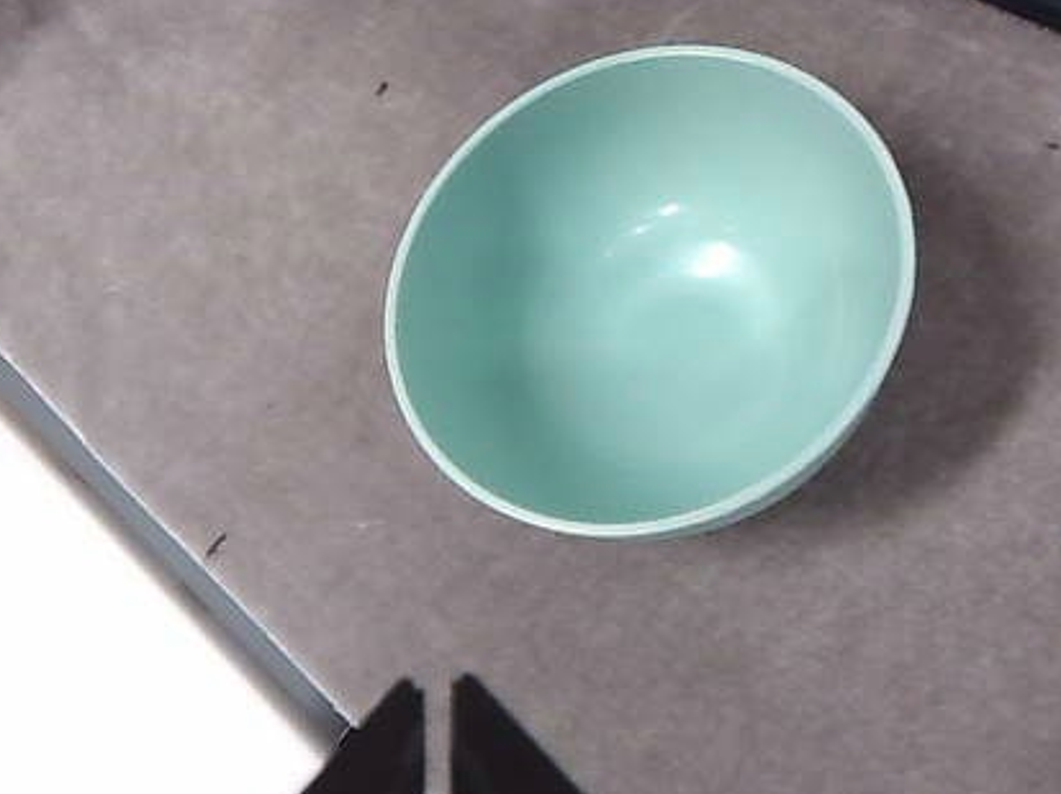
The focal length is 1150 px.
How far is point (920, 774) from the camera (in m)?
0.255
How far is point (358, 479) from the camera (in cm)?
33.7
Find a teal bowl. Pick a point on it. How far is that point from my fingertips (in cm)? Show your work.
Where the fingertips would meet: pixel (440, 716), depth ~ 12.3 cm
Teal bowl: pixel (653, 276), depth ~ 31.2 cm
Ahead = object depth - fingertip depth = 31.2 - 12.3 = 18.9 cm
Right of the fingertips ~ 5.9 cm
Down from the fingertips ~ -7.4 cm
Distance = sqrt(ahead**2 + right**2 + down**2) = sqrt(18.9**2 + 5.9**2 + (-7.4)**2) = 21.1 cm
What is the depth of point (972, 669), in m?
0.258
